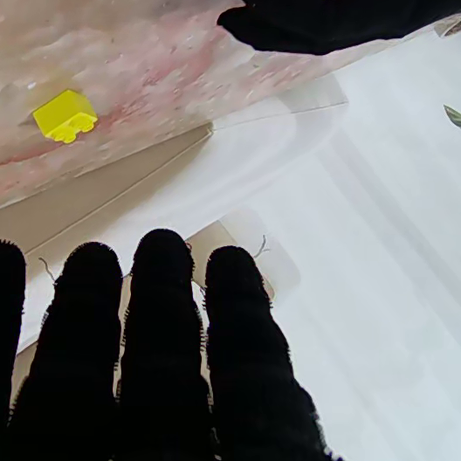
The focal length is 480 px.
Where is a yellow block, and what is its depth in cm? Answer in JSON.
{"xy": [63, 116], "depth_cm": 32.0}
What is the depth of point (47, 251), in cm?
50.1
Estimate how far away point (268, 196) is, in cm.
63.7
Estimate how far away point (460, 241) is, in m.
0.696
